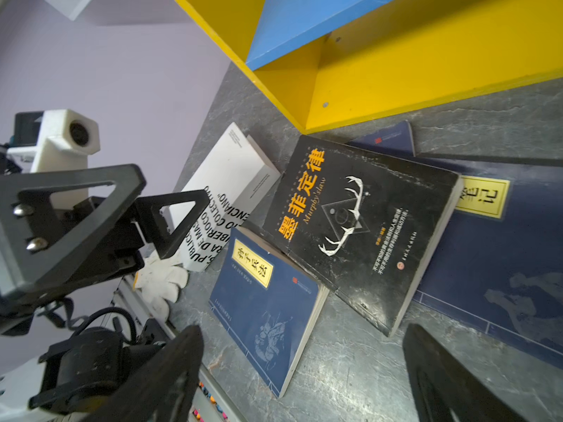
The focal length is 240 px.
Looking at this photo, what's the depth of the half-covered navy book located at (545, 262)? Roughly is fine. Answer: 179 mm
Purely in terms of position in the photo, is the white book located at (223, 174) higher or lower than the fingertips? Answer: higher
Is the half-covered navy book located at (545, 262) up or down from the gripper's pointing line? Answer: down
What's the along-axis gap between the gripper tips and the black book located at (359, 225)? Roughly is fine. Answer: 153 mm
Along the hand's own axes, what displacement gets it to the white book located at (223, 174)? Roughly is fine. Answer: left: 134 mm, down: 59 mm, forward: 336 mm
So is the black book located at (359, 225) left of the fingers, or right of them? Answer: right
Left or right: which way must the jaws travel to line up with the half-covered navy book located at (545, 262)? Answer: right
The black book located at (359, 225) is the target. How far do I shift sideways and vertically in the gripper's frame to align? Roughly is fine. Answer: right: 63 mm, down: 46 mm
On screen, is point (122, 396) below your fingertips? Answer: yes
